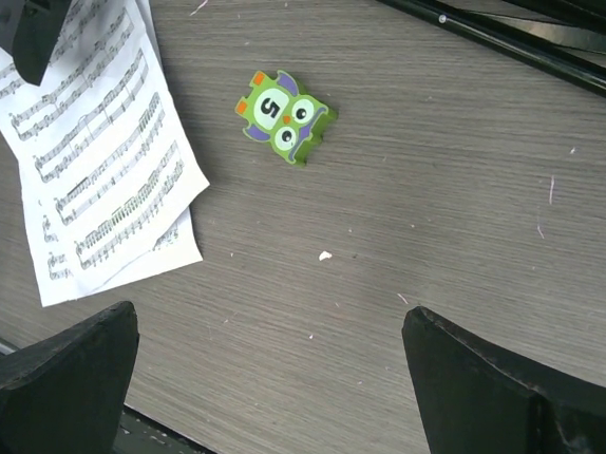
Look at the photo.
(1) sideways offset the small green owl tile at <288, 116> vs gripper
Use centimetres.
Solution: right by 1.1 cm
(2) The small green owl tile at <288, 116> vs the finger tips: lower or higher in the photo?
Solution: higher
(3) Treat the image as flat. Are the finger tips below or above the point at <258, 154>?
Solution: below
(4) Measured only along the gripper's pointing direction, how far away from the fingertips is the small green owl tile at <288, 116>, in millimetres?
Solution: 212 mm
